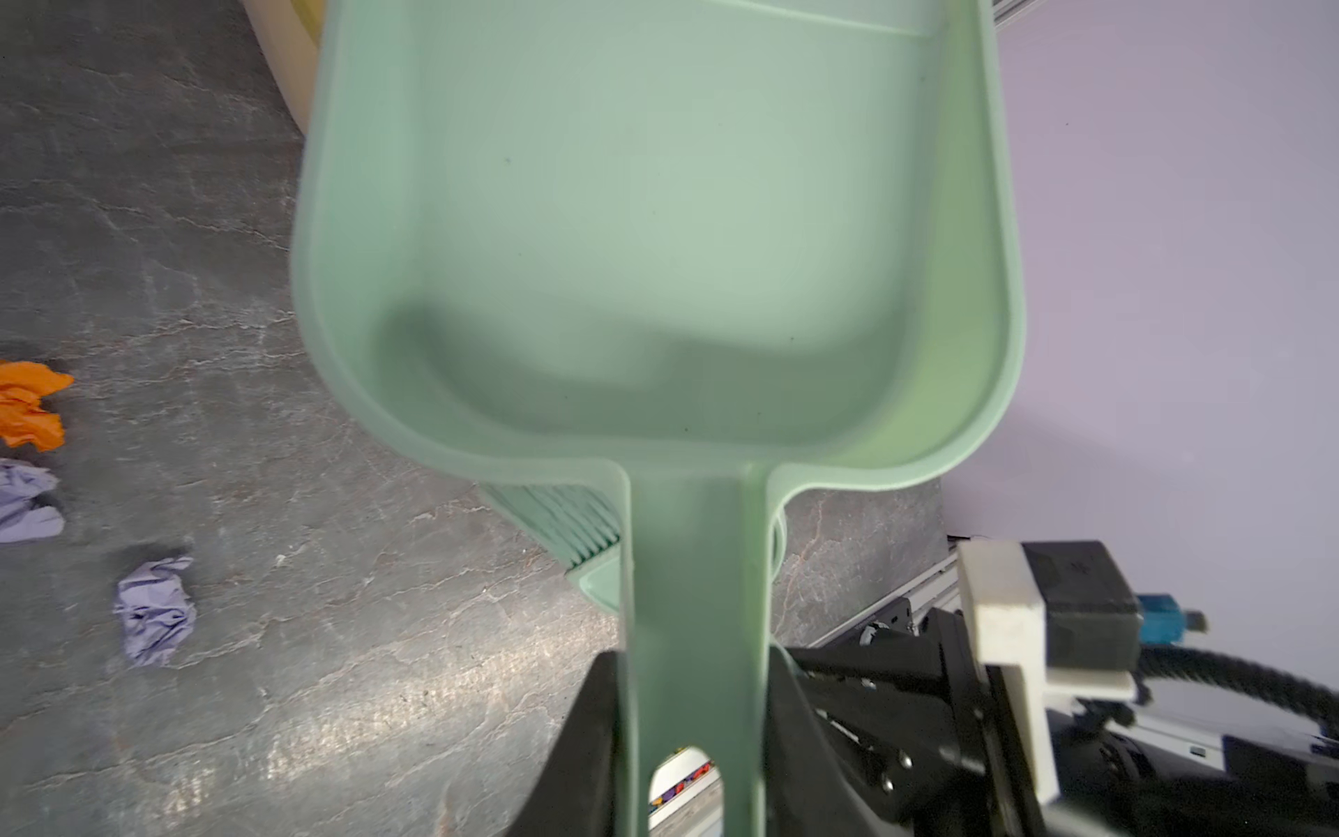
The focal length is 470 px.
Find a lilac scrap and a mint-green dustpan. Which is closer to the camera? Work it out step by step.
Lilac scrap: at (155, 612), depth ≈ 21.9 cm
Mint-green dustpan: at (657, 257), depth ≈ 11.2 cm
Comparison: 11.2 < 21.9
Closer: mint-green dustpan
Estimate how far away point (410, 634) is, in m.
0.29
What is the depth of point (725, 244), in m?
0.11
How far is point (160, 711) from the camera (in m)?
0.23
